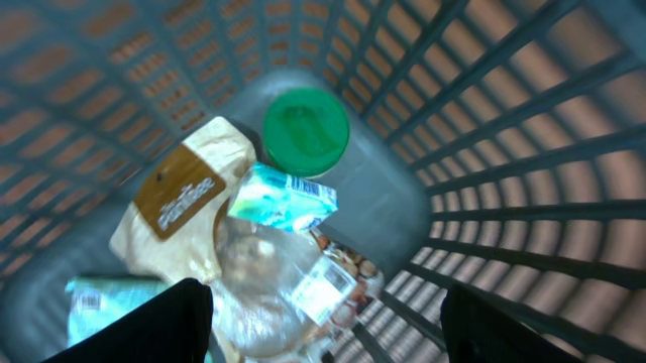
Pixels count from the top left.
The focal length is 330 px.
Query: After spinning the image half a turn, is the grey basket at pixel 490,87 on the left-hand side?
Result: yes
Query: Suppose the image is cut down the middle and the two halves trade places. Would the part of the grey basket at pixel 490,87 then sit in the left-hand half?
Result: yes
